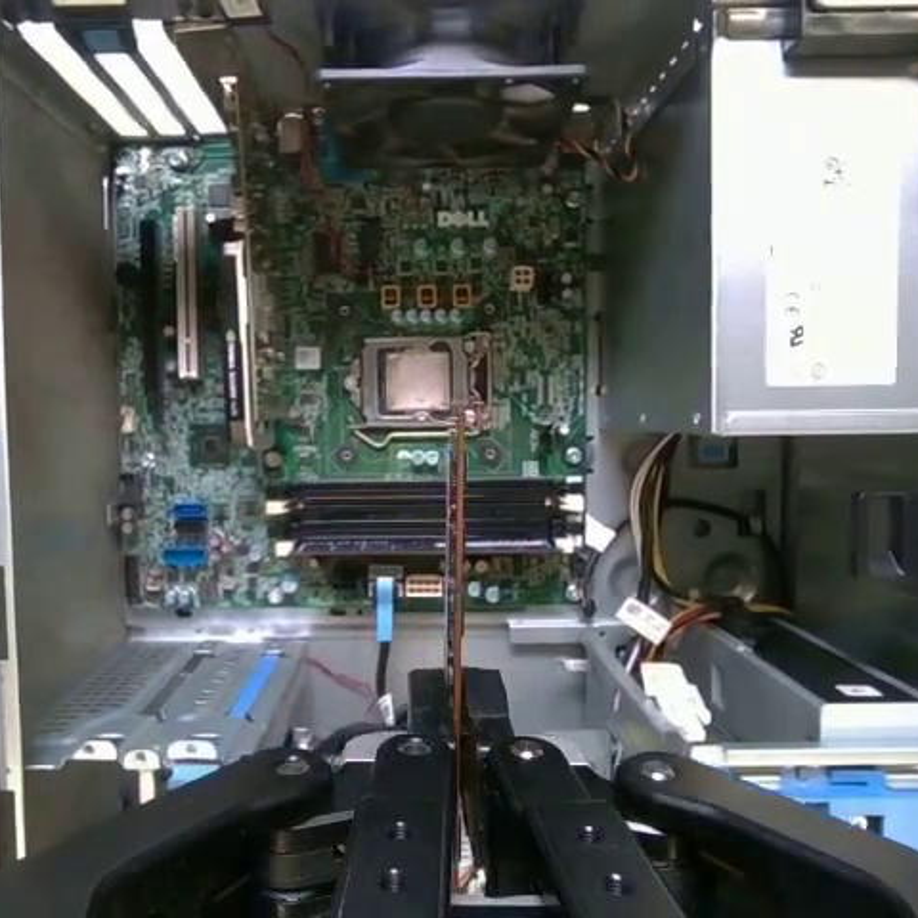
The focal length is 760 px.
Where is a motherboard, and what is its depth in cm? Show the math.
Position in the image: (312, 306)
Edges: (119, 370), (586, 370)
Size in pixels = 586 - 119 = 467 px
Physical size: about 24.4 cm
Distance = focal length * physical size / size in pixels = 760 * 24.4 / 467 = 39.7 cm
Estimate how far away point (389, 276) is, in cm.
39.2
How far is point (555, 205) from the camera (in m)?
0.39
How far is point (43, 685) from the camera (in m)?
0.30
